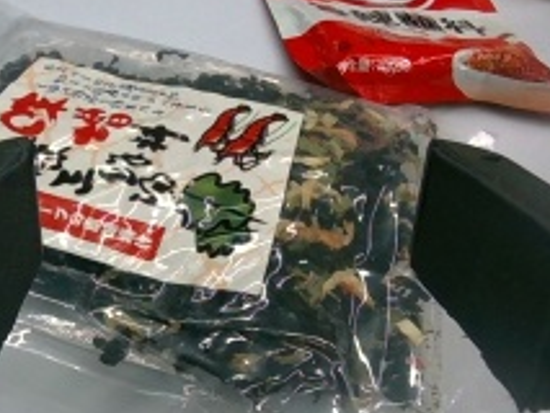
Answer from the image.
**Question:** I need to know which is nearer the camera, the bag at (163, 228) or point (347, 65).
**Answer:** the bag at (163, 228)

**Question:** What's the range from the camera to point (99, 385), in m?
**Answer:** 0.160 metres

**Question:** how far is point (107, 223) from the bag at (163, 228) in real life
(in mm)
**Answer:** 19 millimetres

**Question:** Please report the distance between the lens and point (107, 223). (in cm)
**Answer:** 17.9 centimetres

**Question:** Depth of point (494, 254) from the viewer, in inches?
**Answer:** 3.7 inches

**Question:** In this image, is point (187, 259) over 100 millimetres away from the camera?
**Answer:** yep

